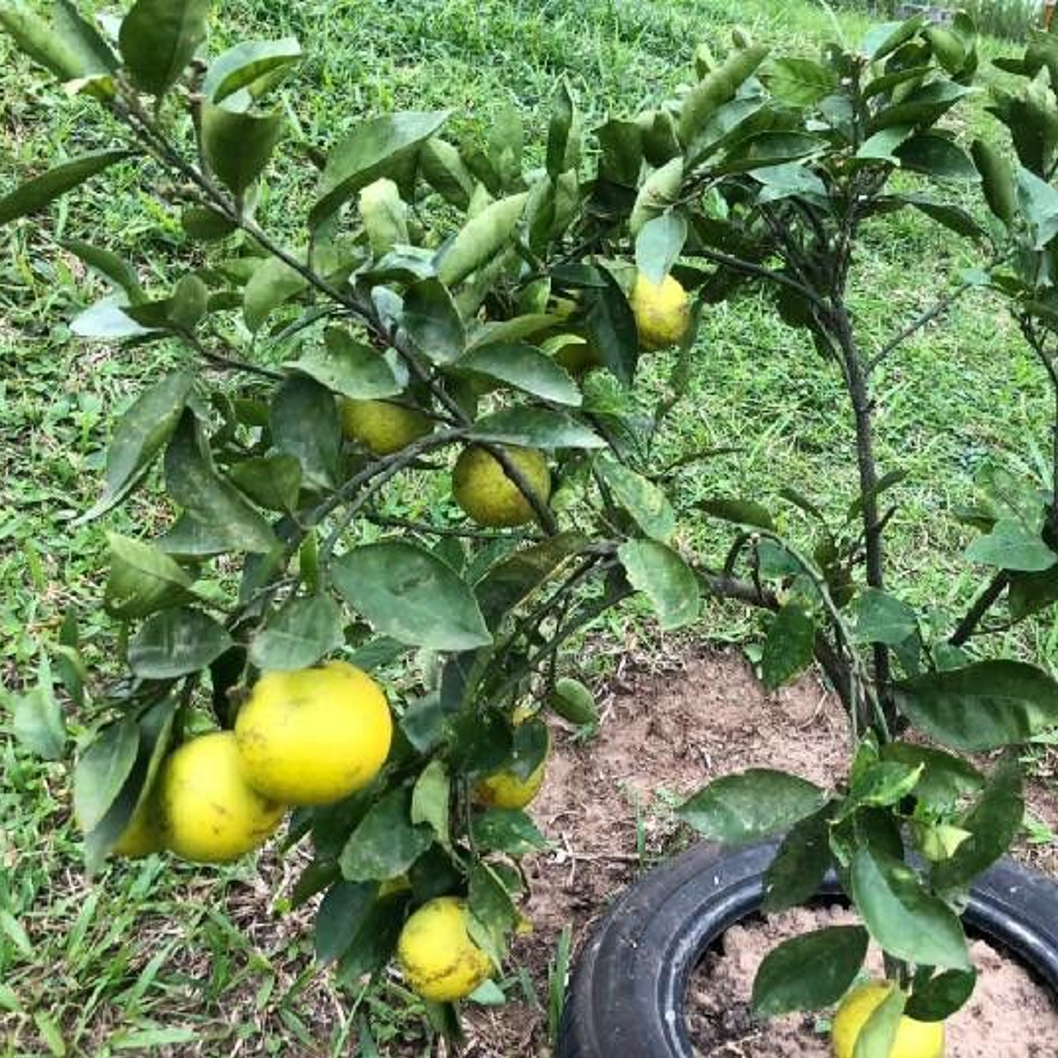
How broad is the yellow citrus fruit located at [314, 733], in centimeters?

6.8 cm

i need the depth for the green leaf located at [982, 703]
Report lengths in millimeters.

1244 mm

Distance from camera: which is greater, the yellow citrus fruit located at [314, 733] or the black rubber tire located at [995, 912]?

the black rubber tire

